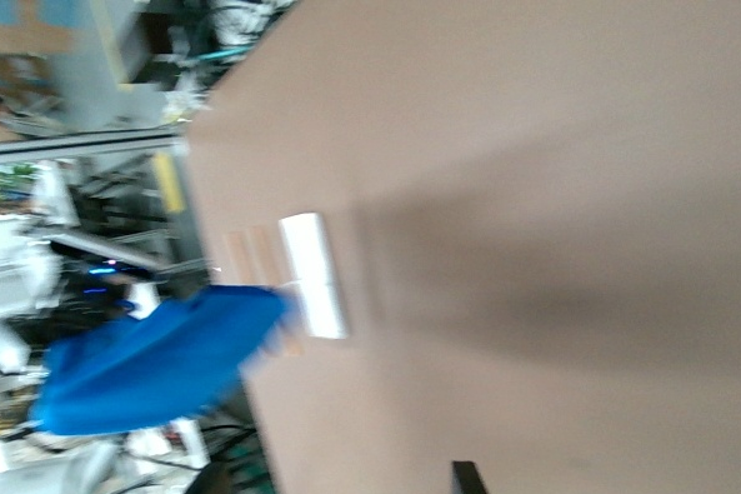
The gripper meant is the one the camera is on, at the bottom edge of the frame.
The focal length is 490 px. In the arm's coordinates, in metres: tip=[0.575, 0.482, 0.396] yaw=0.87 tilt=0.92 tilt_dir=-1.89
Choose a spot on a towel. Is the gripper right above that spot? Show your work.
Towel: pixel (155, 358)
Going straight down, the gripper lands at: (719, 252)
Error right in the image ≈ -0.222 m
Error up in the image ≈ -0.052 m
Image right, in the arm's axes = (cos(yaw), sin(yaw)) = (cos(0.87), sin(0.87)) = (0.645, 0.764)
Image up, in the arm's axes = (-sin(yaw), cos(yaw)) = (-0.764, 0.645)
Move = error right * image right + error up * image up = -0.222 * (0.645, 0.764) + (-0.052) * (-0.764, 0.645) = (-0.103, -0.203) m
Goal = tip + move = (0.575, 0.482) + (-0.103, -0.203) = (0.472, 0.279) m
Distance to move = sqrt((-0.103)^2 + (-0.203)^2) = 0.228 m
Lined up (within 0.02 m)? 0.228 >= 0.02, so no
